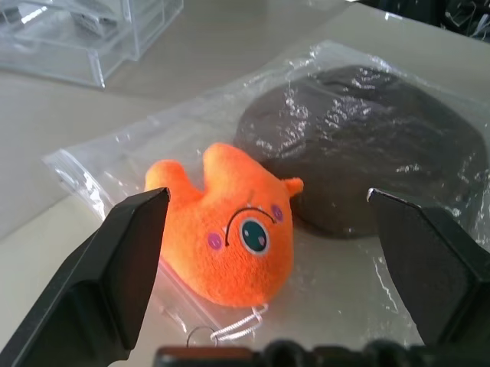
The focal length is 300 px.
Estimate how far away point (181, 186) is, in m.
0.16
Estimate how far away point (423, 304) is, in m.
0.07
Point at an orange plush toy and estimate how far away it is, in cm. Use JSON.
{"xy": [227, 244], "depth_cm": 14.4}
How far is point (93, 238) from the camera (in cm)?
6.8
